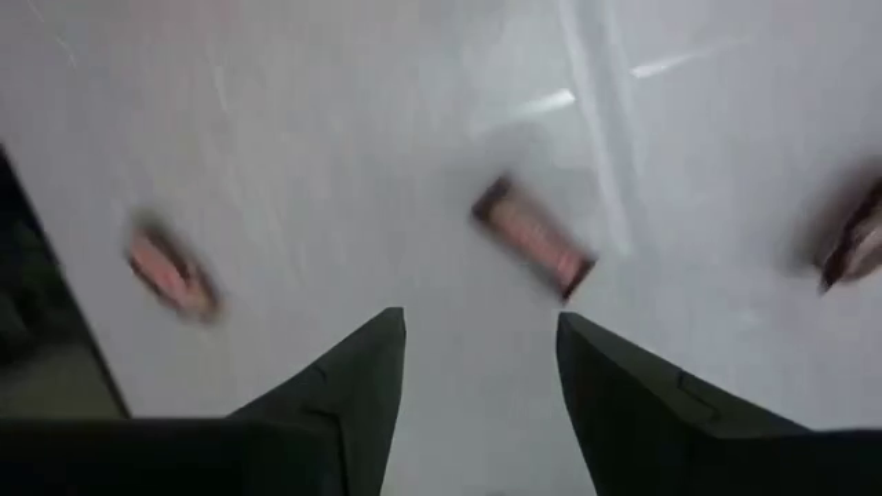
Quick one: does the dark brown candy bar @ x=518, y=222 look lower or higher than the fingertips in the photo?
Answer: Higher.
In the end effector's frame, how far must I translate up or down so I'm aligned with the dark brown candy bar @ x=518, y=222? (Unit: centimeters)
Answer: 2.7 cm down.
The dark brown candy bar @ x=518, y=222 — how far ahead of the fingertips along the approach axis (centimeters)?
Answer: Roughly 17.4 cm.
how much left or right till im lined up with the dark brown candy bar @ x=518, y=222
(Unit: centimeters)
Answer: 3.7 cm to the right.
